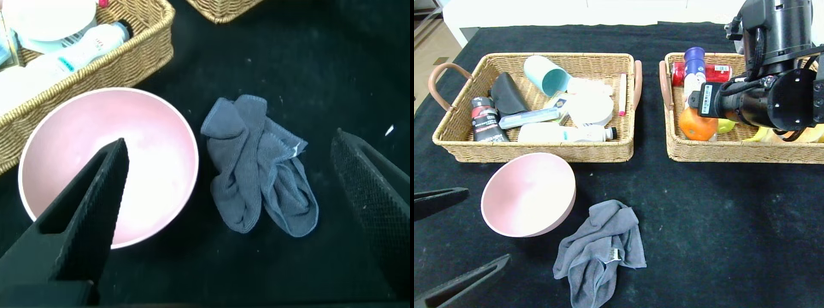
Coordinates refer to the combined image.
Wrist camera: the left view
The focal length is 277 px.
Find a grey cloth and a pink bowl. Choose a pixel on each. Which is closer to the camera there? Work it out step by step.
Grey cloth: pixel (260, 167), depth ≈ 26.1 cm
Pink bowl: pixel (153, 163), depth ≈ 29.9 cm
Depths: 26.1 < 29.9
Closer: grey cloth
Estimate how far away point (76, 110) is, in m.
0.257
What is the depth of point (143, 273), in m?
0.263
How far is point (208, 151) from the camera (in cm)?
30.0
